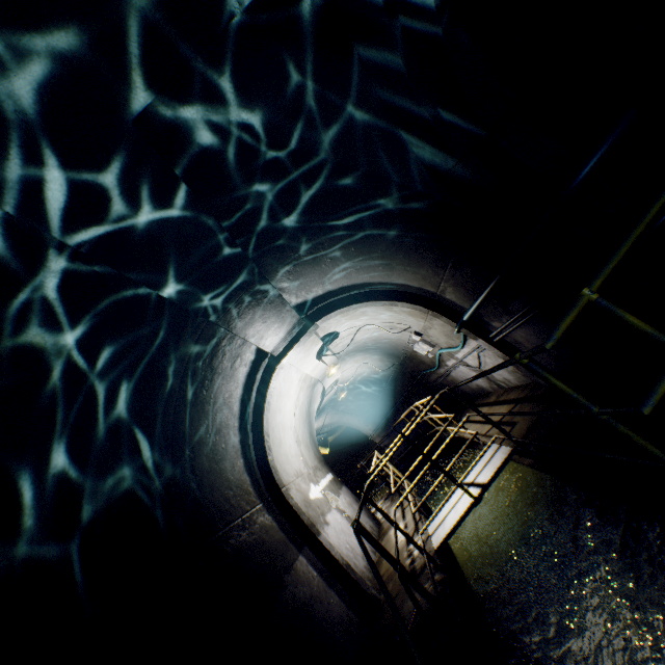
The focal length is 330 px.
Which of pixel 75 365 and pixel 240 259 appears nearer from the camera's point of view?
pixel 75 365

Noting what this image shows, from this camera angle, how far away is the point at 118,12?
1.60 metres

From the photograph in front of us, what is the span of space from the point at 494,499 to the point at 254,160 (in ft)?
23.9

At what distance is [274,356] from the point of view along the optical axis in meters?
5.96

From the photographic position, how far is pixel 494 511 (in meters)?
6.30

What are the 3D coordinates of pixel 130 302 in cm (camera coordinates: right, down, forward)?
(-171, -25, 282)

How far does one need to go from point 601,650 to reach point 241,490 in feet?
13.5

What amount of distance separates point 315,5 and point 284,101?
0.64 meters

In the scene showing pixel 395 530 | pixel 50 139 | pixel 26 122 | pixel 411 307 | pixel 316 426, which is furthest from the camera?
pixel 316 426

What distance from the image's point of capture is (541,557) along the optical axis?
431 centimetres

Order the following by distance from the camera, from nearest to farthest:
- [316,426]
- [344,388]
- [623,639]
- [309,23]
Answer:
[309,23] < [623,639] < [344,388] < [316,426]

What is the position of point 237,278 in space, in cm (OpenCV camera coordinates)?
(-104, -59, 364)

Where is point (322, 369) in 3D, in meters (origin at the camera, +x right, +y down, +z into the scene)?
(-0.28, 1.03, 9.27)

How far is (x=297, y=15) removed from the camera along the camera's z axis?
7.66 feet

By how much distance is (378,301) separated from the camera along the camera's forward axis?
19.6 ft

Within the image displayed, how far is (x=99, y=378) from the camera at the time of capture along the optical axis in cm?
271

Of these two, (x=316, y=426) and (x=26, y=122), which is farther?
(x=316, y=426)

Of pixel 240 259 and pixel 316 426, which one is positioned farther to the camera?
pixel 316 426

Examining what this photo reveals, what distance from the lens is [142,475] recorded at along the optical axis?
3098 mm

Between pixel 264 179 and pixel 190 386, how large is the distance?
2487mm

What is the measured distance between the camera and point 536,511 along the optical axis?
512 cm

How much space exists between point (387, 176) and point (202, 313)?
233cm

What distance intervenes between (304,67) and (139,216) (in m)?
1.67
